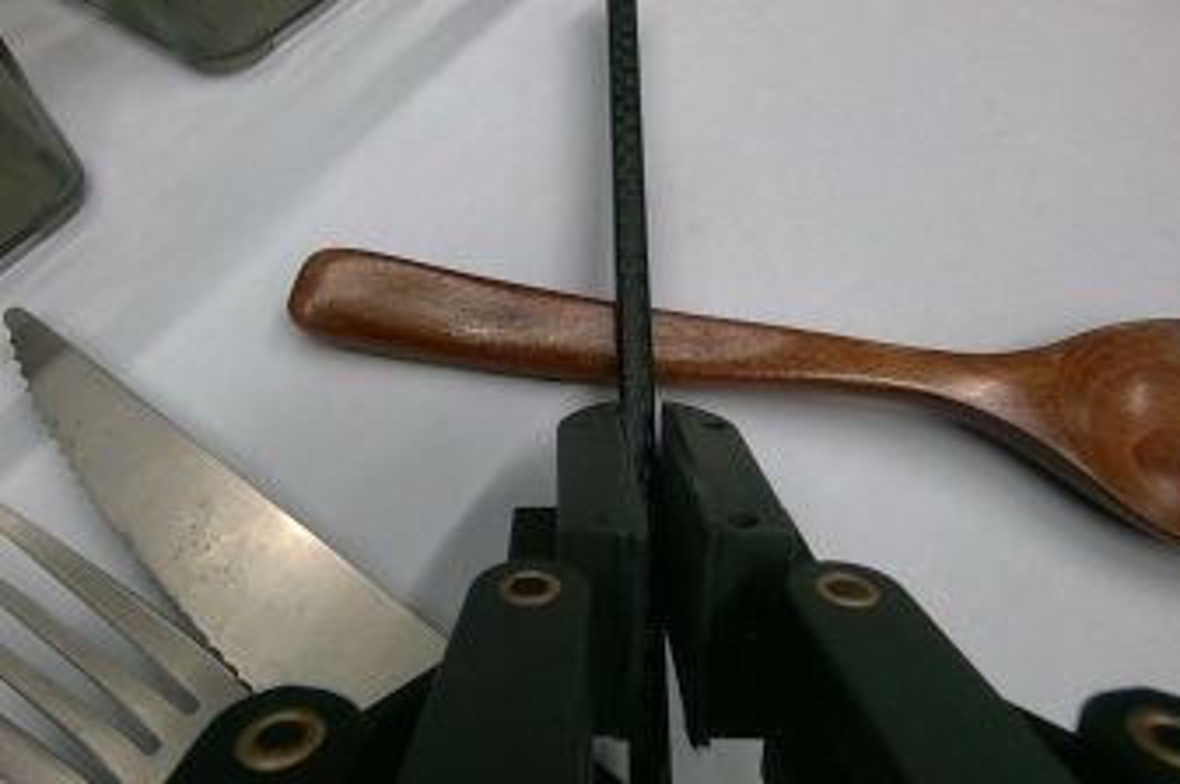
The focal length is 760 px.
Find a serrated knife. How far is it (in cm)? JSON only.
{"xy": [299, 621], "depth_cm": 10.1}
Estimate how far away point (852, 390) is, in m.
0.117
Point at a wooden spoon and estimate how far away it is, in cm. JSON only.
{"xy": [1160, 411], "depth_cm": 11.6}
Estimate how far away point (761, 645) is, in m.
0.074
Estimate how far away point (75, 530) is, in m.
0.108
